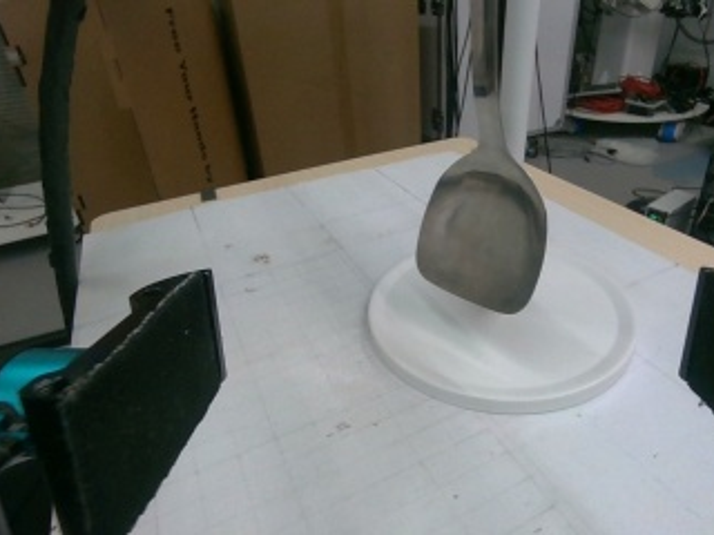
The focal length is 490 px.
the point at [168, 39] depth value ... 1.52 m.
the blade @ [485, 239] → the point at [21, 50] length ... 1.86 m.
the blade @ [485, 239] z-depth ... 0.30 m.
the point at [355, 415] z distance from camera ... 0.32 m.
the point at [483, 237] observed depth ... 0.30 m.
